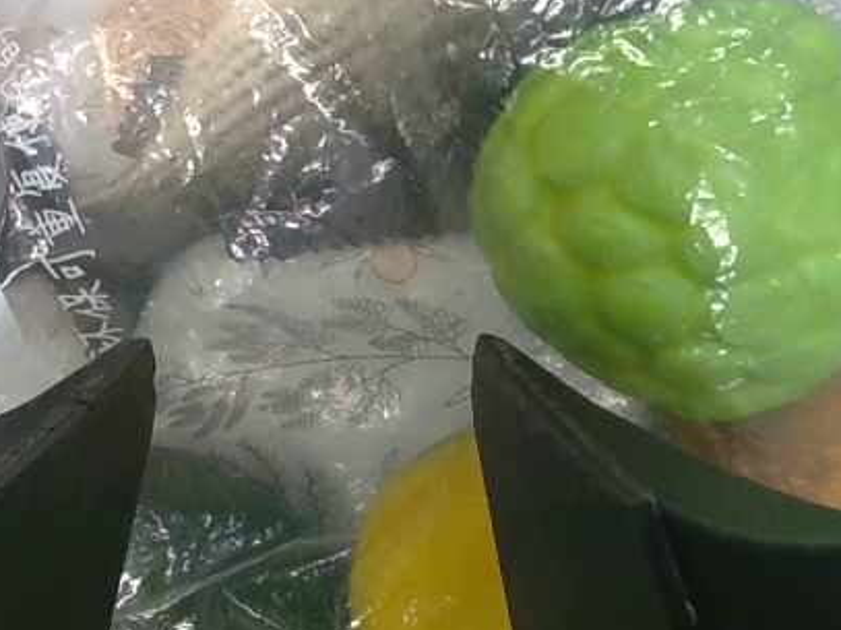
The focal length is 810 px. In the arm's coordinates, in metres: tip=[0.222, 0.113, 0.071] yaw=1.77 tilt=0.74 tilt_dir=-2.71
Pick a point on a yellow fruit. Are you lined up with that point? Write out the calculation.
Yellow fruit: pixel (430, 618)
Spot straight below the gripper: (364, 293)
Error right in the image ≈ 0.022 m
Error up in the image ≈ -0.057 m
Image right, in the arm's axes = (cos(yaw), sin(yaw)) = (cos(1.77), sin(1.77)) = (-0.198, 0.980)
Image up, in the arm's axes = (-sin(yaw), cos(yaw)) = (-0.980, -0.198)
Move = error right × image right + error up × image up = 0.022 × (-0.198, 0.980) + (-0.057) × (-0.980, -0.198) = (0.052, 0.033) m
Target = tip + move = (0.222, 0.113) + (0.052, 0.033) = (0.274, 0.146) m
Length of the move = √(0.052² + 0.033²) = 0.062 m
Lined up (within 0.02 m)? 0.062 ≥ 0.02, so no
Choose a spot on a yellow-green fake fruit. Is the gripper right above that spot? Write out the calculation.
Yellow-green fake fruit: pixel (701, 193)
Spot straight below the gripper: (364, 293)
Error right in the image ≈ 0.063 m
Error up in the image ≈ 0.032 m
Image right, in the arm's axes = (cos(yaw), sin(yaw)) = (cos(1.77), sin(1.77)) = (-0.198, 0.980)
Image up, in the arm's axes = (-sin(yaw), cos(yaw)) = (-0.980, -0.198)
Move = error right × image right + error up × image up = 0.063 × (-0.198, 0.980) + 0.032 × (-0.980, -0.198) = (-0.044, 0.055) m
Target = tip + move = (0.222, 0.113) + (-0.044, 0.055) = (0.178, 0.168) m
Length of the move = √((-0.044)² + 0.055²) = 0.070 m
Lined up (within 0.02 m)? 0.070 ≥ 0.02, so no
